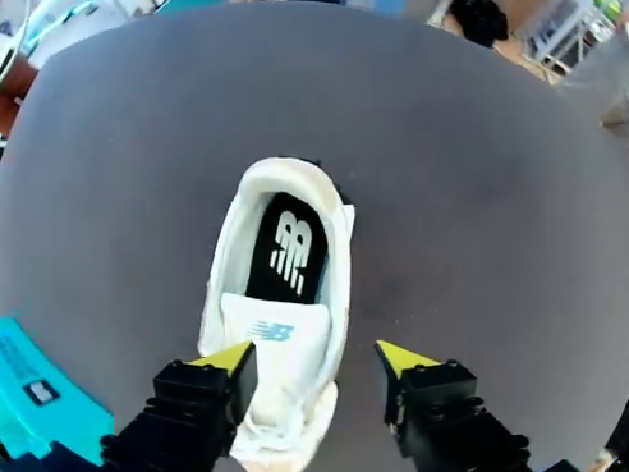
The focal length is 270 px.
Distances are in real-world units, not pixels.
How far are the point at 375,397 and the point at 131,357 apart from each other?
282 mm

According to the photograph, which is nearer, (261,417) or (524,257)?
(261,417)

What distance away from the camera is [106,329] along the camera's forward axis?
0.25 metres

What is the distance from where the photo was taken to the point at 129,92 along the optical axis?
283mm

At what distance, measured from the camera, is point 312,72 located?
268 mm

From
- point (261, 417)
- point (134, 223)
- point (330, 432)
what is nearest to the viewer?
point (261, 417)

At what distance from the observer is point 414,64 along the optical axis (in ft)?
0.87

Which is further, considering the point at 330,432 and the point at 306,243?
the point at 330,432

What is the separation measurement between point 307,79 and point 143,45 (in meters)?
0.31

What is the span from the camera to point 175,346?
0.803 ft

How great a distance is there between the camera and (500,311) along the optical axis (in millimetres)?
230

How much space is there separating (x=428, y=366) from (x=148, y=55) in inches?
19.17

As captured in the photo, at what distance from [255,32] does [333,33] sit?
10.4 centimetres

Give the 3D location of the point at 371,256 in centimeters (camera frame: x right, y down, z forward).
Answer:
(5.2, 1.9, 24.4)

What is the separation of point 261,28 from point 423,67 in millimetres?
217

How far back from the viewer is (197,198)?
259mm

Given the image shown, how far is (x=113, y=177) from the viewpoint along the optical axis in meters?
0.27

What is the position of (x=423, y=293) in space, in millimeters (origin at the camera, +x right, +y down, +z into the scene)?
(103, 54, 237)

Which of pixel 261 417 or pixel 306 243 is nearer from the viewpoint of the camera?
pixel 261 417

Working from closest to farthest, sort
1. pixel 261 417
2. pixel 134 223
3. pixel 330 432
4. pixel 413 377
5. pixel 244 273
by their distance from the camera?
1. pixel 413 377
2. pixel 261 417
3. pixel 244 273
4. pixel 330 432
5. pixel 134 223

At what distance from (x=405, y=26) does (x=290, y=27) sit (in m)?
0.16

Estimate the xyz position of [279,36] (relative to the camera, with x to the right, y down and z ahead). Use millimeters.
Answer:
(-45, -257, 277)

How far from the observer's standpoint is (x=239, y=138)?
10.36 inches
